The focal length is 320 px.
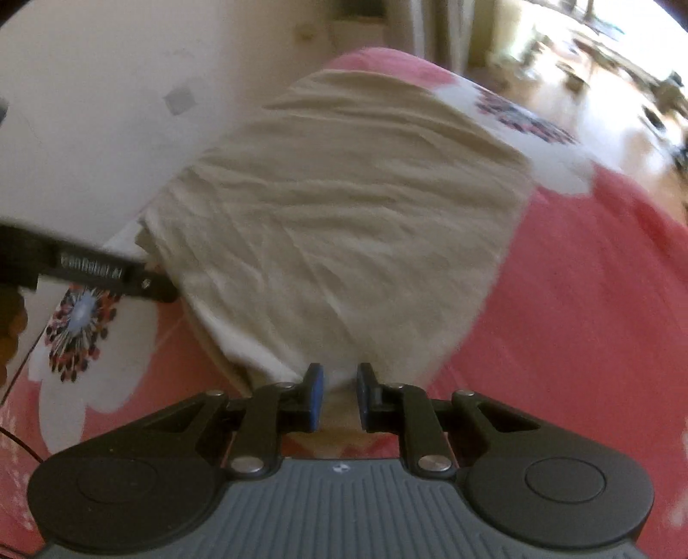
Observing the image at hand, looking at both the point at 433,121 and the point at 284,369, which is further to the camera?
the point at 433,121

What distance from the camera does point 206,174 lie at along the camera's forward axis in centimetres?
19.6

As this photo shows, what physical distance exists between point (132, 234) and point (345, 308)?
0.226m

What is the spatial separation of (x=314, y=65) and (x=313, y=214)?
1.157m

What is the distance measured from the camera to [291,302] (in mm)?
155

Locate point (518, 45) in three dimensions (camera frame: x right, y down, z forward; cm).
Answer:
(93.1, -131.6, 112.1)

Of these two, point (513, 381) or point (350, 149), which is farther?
point (350, 149)

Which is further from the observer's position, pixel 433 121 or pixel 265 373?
pixel 433 121

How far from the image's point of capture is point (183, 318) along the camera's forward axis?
19.9 centimetres

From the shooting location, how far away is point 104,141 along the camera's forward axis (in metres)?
0.643

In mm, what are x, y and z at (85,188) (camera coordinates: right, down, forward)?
(-760, -310, 676)

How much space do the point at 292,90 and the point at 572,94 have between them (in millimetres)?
1677

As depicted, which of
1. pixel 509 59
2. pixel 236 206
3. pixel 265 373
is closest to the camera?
pixel 265 373

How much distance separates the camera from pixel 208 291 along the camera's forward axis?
0.522ft

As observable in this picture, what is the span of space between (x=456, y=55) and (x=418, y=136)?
1133mm

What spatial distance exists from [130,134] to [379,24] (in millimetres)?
861

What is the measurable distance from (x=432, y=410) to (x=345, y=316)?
82mm

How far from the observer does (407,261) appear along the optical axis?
0.545ft

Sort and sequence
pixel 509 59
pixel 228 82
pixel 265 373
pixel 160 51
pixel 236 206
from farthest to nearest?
pixel 509 59
pixel 228 82
pixel 160 51
pixel 236 206
pixel 265 373

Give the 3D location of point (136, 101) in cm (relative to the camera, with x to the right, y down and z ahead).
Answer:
(-58.5, -54.4, 64.4)

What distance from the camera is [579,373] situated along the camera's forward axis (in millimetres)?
154

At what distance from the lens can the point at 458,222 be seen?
0.575ft

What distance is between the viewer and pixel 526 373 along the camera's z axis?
0.162 meters
